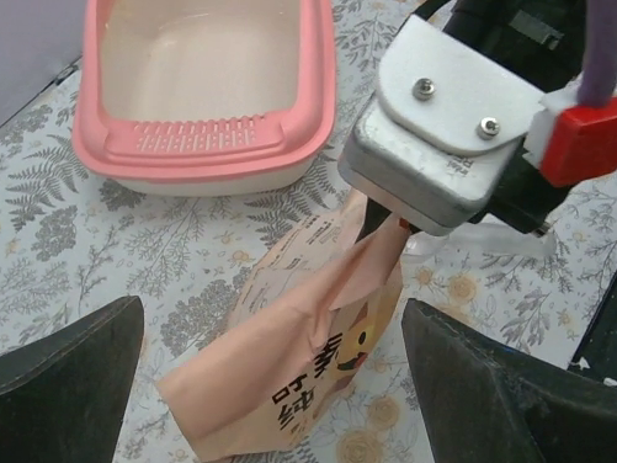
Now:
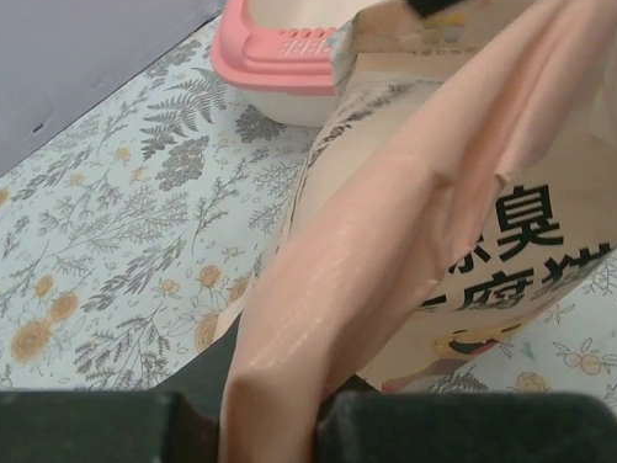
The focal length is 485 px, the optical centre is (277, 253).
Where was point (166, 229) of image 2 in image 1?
[51, 298]
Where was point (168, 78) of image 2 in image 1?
[24, 145]
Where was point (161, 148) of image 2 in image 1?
[31, 219]
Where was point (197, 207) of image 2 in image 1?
[77, 275]
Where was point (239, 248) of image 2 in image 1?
hidden
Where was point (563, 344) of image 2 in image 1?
hidden
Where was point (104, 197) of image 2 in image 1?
out of view
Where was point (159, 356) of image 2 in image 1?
hidden
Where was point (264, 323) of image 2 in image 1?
moved
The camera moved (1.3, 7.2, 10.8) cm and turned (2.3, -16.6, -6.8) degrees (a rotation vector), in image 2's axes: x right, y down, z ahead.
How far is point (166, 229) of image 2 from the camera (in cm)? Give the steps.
Same point in image 1: (51, 298)
Lens distortion: small
With the camera's turn undone = (51, 298) rotated by (-2.3, 16.6, 6.8) degrees = (200, 296)
Disparity in y = 296 − 229 = 67 px
Pixels from centre = 296 − 253 = 43 px
Depth = (focal length × move down − pixels from centre × move ahead) ÷ disparity = (485 × 7.2 − 43 × 10.8) ÷ 67 = (3492 − 464.4) ÷ 67 = 3027.6 ÷ 67 = 45.2 cm
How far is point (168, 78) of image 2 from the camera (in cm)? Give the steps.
Same point in image 1: (24, 145)
Lens distortion: small
With the camera's turn undone = (24, 145) rotated by (-2.3, 16.6, 6.8) degrees = (196, 156)
Disparity in y = 156 − 78 = 78 px
Pixels from centre = 156 − 253 = -97 px
Depth = (focal length × move down − pixels from centre × move ahead) ÷ disparity = (485 × 7.2 − (-97) × 10.8) ÷ 78 = (3492 − (-1047.6)) ÷ 78 = 4539.6 ÷ 78 = 58.2 cm
